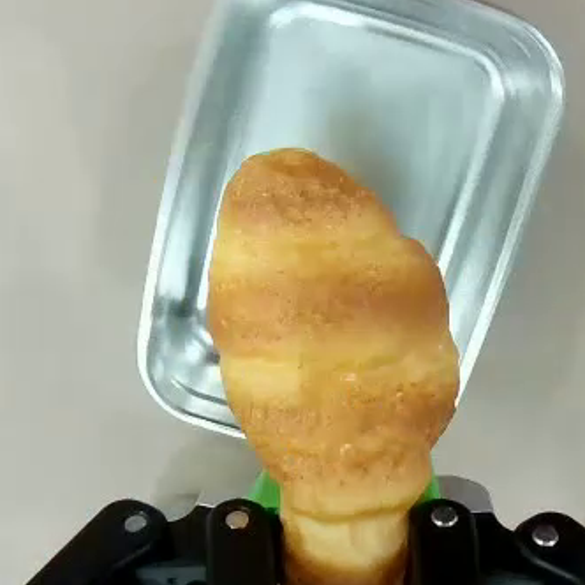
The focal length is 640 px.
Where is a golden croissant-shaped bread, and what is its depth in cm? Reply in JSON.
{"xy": [330, 356], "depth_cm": 10.2}
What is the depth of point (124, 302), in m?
0.294
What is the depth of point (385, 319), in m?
0.107
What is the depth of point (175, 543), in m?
0.097
